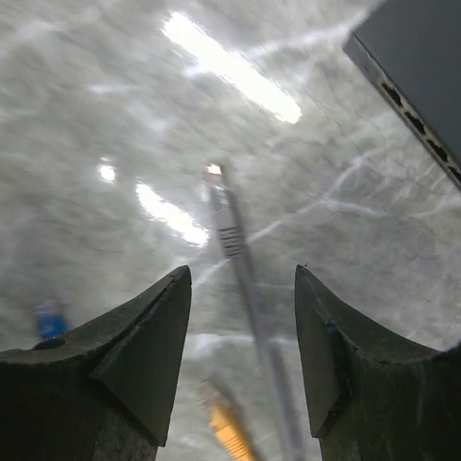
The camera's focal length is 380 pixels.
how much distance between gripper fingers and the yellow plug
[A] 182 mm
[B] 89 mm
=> [B]
